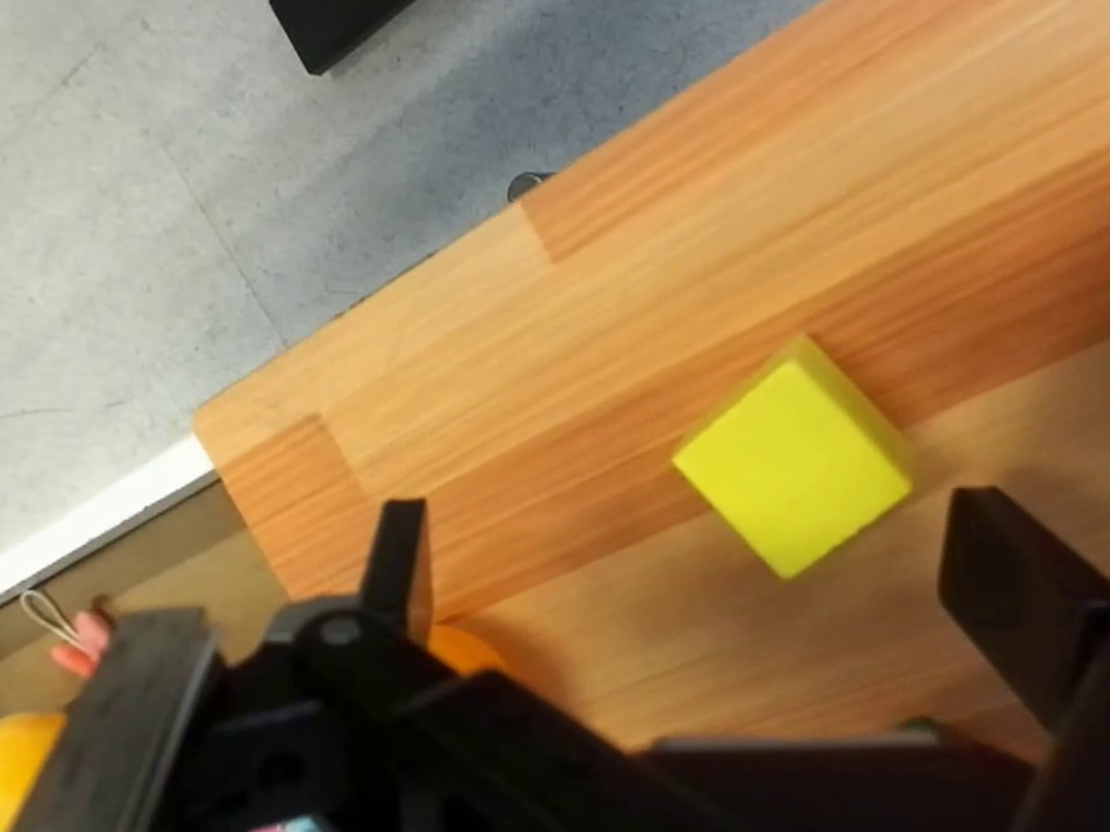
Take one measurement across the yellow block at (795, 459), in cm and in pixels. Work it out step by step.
Actual size ≈ 3.0 cm
Edges: (737, 397), (862, 530)
Size in pixels = √((862 − 737)² + (530 − 397)²) = 183 px
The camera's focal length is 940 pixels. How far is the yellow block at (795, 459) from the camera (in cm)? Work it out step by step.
Depth = focal length × actual size ÷ size in pixels = 940 × 3.0 ÷ 183 = 15.4 cm
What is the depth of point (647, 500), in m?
0.197
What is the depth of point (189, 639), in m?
0.108
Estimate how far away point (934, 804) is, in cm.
8.8
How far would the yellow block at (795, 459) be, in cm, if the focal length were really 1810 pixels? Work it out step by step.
Depth = focal length × actual size ÷ size in pixels = 1810 × 3.0 ÷ 183 = 29.7 cm
